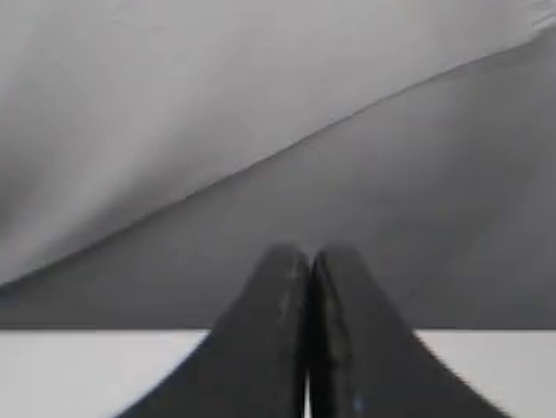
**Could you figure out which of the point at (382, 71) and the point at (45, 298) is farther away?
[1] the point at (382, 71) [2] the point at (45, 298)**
2

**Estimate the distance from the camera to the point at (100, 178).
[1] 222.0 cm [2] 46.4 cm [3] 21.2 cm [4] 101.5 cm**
4

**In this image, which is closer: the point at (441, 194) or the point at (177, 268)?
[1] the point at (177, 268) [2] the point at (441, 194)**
2

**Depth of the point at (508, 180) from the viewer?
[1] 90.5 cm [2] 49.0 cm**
1

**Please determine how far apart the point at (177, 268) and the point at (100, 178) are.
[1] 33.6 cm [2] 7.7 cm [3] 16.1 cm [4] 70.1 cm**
3

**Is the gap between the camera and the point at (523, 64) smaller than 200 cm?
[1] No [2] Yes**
2

